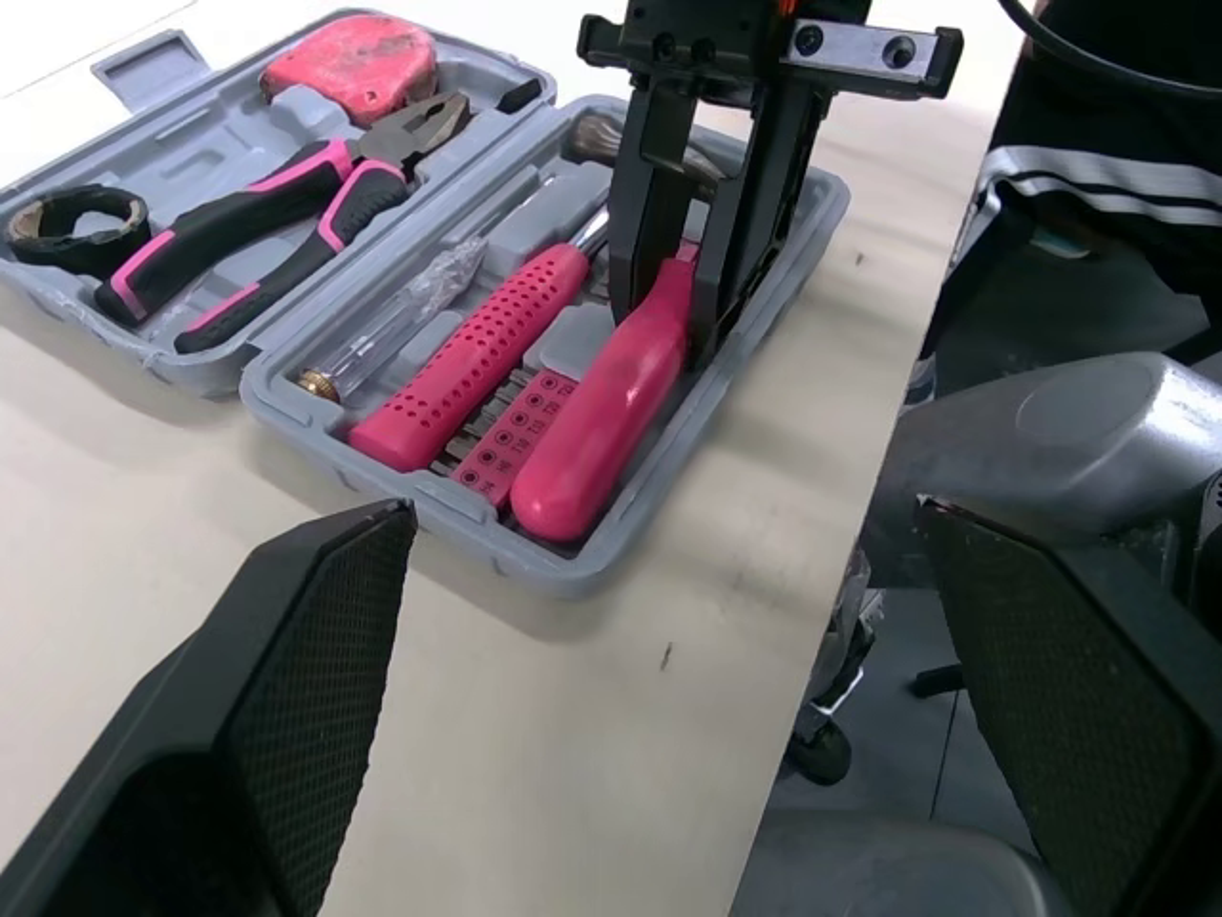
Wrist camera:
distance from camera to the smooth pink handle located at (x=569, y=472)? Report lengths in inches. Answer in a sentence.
The smooth pink handle located at (x=569, y=472) has a depth from the camera of 7.4 in.
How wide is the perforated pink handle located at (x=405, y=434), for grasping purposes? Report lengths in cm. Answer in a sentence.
The perforated pink handle located at (x=405, y=434) is approximately 2.0 cm in width.
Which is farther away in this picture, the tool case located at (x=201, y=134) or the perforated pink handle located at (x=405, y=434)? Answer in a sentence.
In terms of distance to the camera, between the tool case located at (x=201, y=134) and the perforated pink handle located at (x=405, y=434) the larger belongs to the tool case.
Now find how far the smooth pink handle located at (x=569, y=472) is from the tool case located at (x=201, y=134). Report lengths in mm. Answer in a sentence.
A straight line from the tool case located at (x=201, y=134) to the smooth pink handle located at (x=569, y=472) would be 218 mm long.
